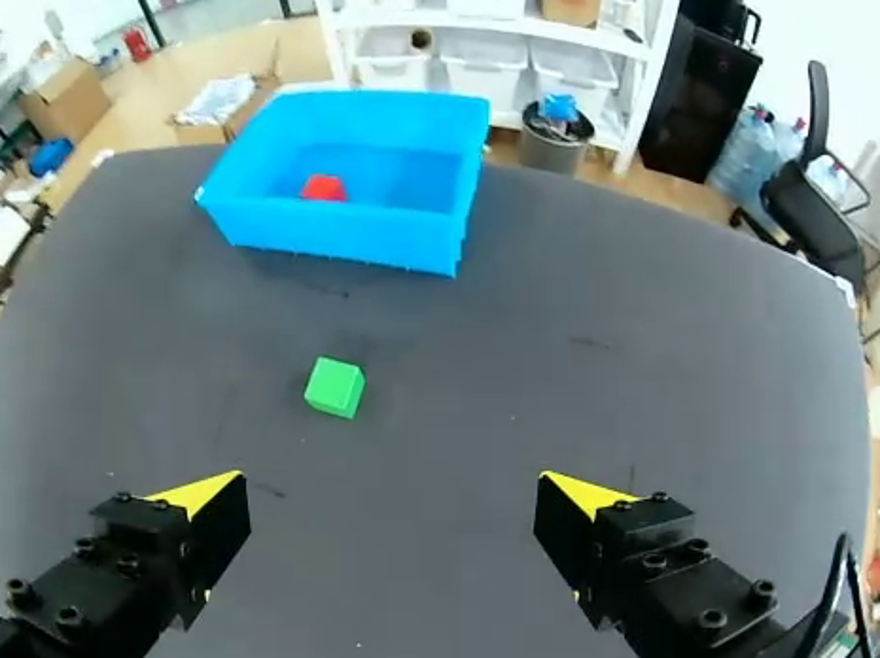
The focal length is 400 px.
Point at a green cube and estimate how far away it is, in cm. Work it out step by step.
Pixel: (337, 380)
Opposite edges: (326, 413), (342, 364)
Size in pixels = sqrt((342 - 326)**2 + (413 - 364)**2) = 52 px
True size ~ 3.3 cm
Distance from the camera = focal length * true size / size in pixels = 400 * 3.3 / 52 = 25.4 cm
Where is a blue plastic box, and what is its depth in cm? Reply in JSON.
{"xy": [404, 152], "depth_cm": 38.2}
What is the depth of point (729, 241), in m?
0.31
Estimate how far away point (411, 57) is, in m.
1.15
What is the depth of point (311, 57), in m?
1.91
